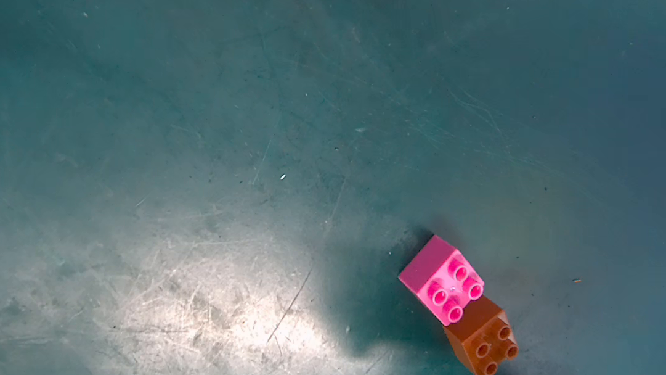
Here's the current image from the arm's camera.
Query: What's the along-axis gap between the gripper tips and the pink studded plastic brick at pixel (438, 275)? Report lengths in cm. Return JSON.
Result: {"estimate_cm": 10.0}
Query: How much reach is still needed along the approach axis to get level with the orange lego brick at pixel (479, 334)? Report lengths in cm. Return JSON.
Result: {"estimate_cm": 9.9}
Query: Sideways adjustment for the orange lego brick at pixel (479, 334)? Report lengths in cm. Return JSON. Positive means right.
Result: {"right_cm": 10.9}
Query: Is the pink studded plastic brick at pixel (438, 275) to the gripper's left or to its right? Return JSON.
Result: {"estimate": "right"}
